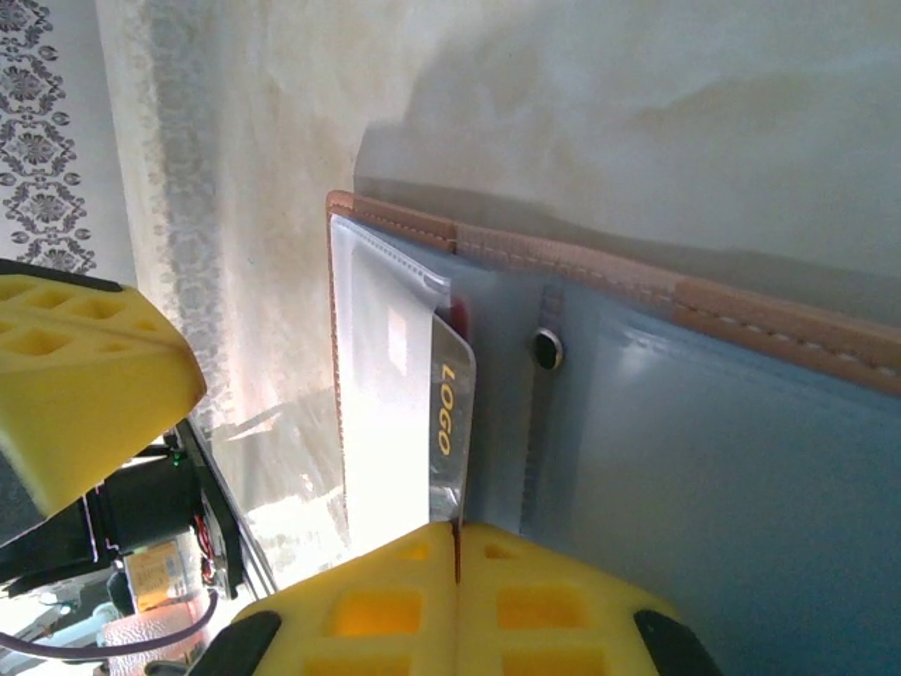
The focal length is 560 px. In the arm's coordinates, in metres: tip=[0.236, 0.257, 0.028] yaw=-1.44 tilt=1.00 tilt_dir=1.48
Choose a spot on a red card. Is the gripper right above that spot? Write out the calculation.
Red card: at (456, 313)
Spot straight below the gripper: (519, 525)
Error right in the image ~ -0.008 m
Error up in the image ~ 0.039 m
Image right, in the arm's axes = (cos(yaw), sin(yaw)) = (cos(-1.44), sin(-1.44)) = (0.130, -0.991)
Image up, in the arm's axes = (-sin(yaw), cos(yaw)) = (0.991, 0.130)
Move = error right * image right + error up * image up = -0.008 * (0.130, -0.991) + 0.039 * (0.991, 0.130) = (0.038, 0.013) m
New position = tip + move = (0.236, 0.257) + (0.038, 0.013) = (0.274, 0.270) m
Length of the move = sqrt(0.038**2 + 0.013**2) = 0.040 m
Lined up (within 0.02 m)? 0.040 >= 0.02, so no
